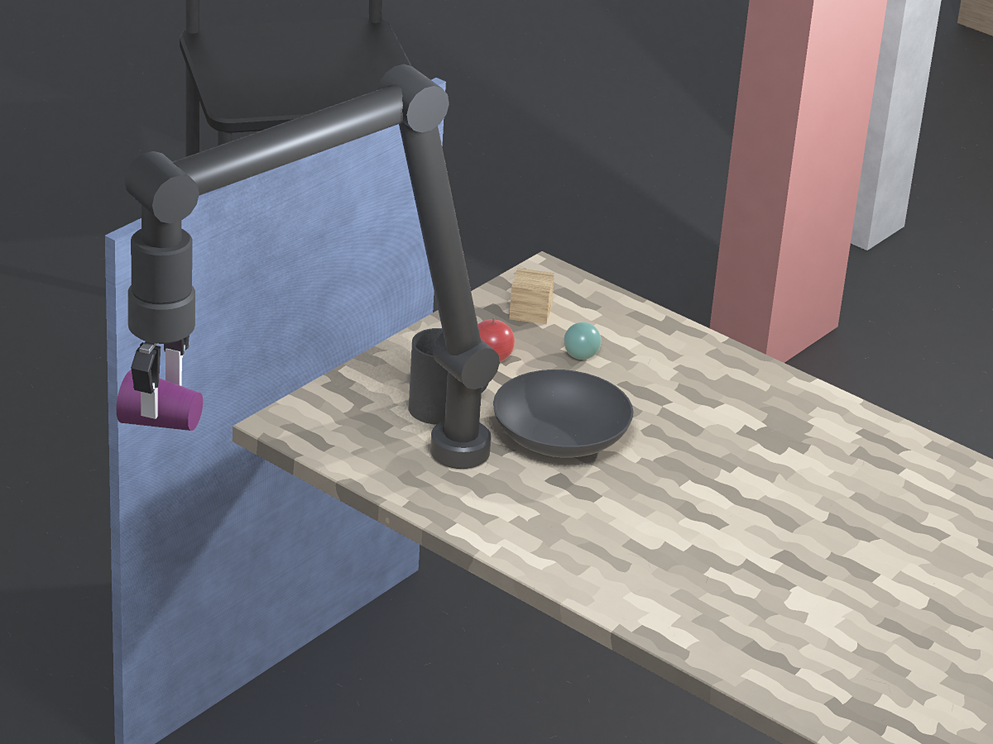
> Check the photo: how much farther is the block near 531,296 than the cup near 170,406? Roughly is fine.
0.7 meters.
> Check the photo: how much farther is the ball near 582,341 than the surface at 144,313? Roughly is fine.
0.7 meters.
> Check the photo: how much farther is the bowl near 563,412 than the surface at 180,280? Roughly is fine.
0.6 meters.
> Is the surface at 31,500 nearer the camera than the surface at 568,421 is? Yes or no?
No.
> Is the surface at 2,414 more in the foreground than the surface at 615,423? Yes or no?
No.
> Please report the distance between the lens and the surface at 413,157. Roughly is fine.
3.4 meters.
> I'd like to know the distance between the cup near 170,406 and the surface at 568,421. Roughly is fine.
0.7 meters.
